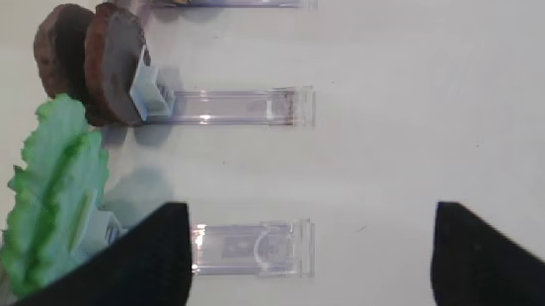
| finger-to-green lettuce at [53, 190] gap | 7in |
